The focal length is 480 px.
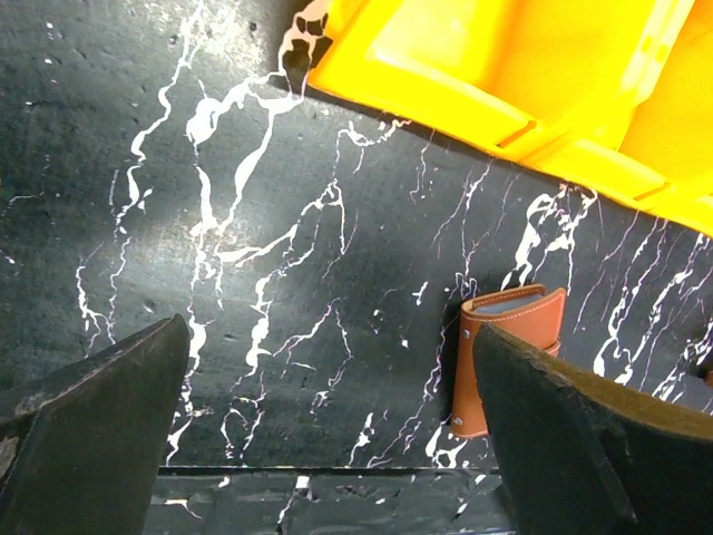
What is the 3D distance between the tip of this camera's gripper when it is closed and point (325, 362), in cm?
14.1

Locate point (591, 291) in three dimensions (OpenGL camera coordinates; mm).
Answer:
(179, -18, -375)

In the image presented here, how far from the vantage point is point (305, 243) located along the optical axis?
0.825ft

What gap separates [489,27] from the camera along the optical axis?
0.251 metres

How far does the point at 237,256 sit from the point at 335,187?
0.061 metres

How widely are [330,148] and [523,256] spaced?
161 mm

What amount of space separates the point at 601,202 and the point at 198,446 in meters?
0.308

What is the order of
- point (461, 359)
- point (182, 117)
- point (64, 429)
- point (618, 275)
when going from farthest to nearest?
point (618, 275), point (461, 359), point (182, 117), point (64, 429)

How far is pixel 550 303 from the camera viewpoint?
32.2 centimetres

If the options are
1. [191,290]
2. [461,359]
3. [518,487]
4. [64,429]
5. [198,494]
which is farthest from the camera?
[461,359]

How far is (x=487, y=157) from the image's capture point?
0.285 meters

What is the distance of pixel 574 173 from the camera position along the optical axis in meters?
0.268

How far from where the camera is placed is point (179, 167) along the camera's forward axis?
21.0 centimetres

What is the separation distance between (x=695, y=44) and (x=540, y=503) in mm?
306

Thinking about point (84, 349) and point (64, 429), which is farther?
point (84, 349)

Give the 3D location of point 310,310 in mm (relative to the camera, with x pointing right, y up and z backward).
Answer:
(-26, -24, -267)

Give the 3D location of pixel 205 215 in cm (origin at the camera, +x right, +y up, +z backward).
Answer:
(-7.1, 2.4, -22.3)

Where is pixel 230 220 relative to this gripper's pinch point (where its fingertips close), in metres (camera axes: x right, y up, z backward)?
(-0.051, 0.042, -0.080)

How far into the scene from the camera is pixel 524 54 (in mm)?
245

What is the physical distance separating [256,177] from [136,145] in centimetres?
5.4

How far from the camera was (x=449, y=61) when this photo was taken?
0.248 meters

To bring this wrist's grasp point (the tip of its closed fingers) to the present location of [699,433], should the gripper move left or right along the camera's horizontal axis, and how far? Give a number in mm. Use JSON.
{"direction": "right", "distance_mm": 55}

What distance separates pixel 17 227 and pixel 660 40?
277 millimetres

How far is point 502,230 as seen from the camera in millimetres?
311

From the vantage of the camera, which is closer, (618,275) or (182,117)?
(182,117)

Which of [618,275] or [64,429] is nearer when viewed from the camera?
[64,429]

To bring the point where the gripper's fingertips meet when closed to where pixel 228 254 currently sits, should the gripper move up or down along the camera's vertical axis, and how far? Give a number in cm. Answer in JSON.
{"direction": "up", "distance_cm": 2.5}
